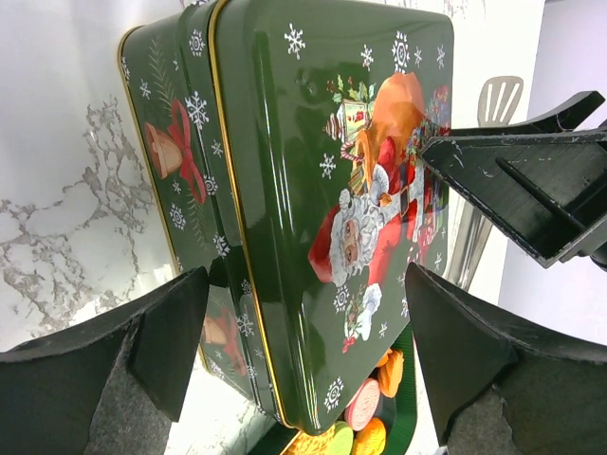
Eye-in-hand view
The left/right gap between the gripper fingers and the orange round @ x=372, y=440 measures 2.2 inches to the right.
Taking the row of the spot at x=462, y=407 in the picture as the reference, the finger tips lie above it.
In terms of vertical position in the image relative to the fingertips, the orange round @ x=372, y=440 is further down.
